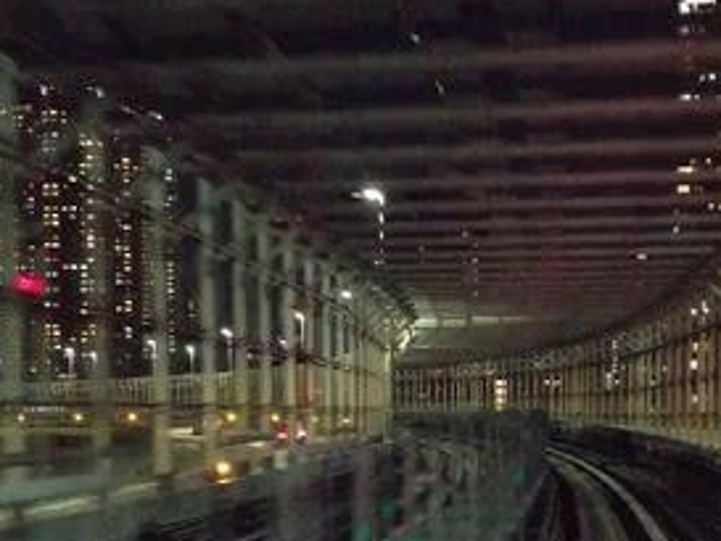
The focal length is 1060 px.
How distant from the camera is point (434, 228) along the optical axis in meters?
16.6

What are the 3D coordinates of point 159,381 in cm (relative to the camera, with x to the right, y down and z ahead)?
(-221, 123, 1180)

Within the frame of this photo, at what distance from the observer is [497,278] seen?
22744 mm

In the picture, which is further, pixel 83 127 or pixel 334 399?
pixel 334 399

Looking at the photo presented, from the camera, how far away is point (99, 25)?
844 cm

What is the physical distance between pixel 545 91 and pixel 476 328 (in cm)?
2498

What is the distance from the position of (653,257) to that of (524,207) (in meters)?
5.98

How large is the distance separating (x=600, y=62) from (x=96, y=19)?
13.2ft

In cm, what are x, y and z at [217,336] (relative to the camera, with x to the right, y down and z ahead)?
(-183, 86, 1381)

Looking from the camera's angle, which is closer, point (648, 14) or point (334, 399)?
point (648, 14)

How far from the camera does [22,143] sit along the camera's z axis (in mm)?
9435

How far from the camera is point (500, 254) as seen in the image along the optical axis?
19447 mm

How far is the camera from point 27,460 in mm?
8919

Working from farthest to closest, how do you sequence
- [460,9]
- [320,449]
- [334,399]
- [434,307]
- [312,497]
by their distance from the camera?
[434,307], [334,399], [320,449], [312,497], [460,9]

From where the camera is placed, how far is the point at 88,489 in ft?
32.0

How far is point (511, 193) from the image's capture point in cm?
1440

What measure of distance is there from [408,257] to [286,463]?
5.72 m

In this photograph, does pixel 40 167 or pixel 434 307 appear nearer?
pixel 40 167

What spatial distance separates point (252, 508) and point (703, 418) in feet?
44.8

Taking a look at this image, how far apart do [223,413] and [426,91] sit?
5.40 meters

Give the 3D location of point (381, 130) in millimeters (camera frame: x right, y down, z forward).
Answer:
(230, -1425, 11315)

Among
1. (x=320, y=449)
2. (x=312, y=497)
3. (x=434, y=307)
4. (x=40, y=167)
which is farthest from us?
(x=434, y=307)

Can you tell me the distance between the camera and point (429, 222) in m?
16.3
